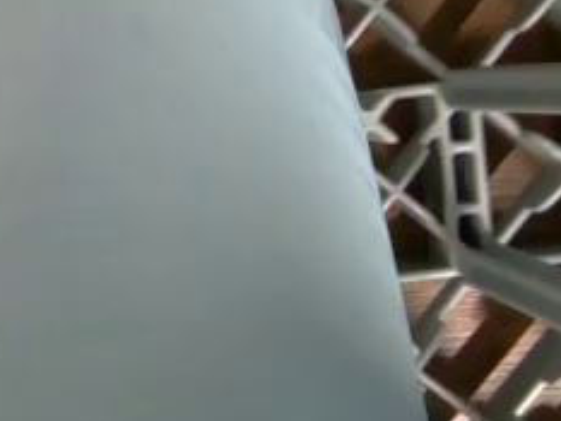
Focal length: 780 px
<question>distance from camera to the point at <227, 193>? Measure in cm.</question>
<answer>7.8 centimetres.</answer>
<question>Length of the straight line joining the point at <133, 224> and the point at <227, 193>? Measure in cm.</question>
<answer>1.0 centimetres.</answer>
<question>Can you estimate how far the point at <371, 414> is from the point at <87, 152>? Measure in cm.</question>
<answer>3.6 centimetres.</answer>
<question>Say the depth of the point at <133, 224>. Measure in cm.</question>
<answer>7.3 centimetres.</answer>
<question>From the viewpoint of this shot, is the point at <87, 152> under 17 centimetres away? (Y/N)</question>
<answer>Y.</answer>
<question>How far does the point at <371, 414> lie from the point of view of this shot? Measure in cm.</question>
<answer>7.5 centimetres.</answer>
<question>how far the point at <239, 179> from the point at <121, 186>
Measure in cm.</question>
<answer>1.2 centimetres.</answer>
